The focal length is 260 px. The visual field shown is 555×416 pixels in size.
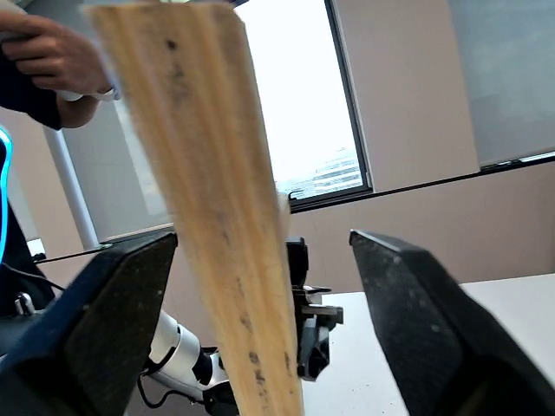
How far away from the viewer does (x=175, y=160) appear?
0.268 feet

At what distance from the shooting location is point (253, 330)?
0.114 m

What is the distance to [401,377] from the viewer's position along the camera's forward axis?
74 millimetres

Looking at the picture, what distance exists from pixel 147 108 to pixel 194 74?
0.057 feet

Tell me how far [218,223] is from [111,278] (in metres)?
0.037

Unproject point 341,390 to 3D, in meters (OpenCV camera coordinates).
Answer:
(0.124, 0.296, 0.467)

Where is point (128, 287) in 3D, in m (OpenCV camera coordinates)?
(-0.037, 0.017, 0.070)

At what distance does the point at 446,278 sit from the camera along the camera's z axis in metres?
0.063

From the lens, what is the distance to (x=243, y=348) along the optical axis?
122 millimetres

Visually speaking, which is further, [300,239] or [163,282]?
[300,239]

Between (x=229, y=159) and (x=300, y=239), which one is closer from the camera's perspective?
(x=229, y=159)

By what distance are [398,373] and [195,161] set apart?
0.086m

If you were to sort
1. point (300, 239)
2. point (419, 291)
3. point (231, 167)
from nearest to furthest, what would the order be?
1. point (419, 291)
2. point (231, 167)
3. point (300, 239)

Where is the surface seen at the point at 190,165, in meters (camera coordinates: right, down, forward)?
(-0.025, -0.018, 0.082)

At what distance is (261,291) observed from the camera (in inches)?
4.17

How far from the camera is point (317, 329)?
178 mm

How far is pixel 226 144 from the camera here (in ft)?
0.260

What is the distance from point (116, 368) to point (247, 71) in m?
0.085

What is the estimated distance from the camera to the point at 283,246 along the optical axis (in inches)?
4.04

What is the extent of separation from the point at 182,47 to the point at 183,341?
357mm

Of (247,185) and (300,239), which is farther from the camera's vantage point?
(300,239)

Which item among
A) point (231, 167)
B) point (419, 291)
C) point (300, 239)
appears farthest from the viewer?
point (300, 239)
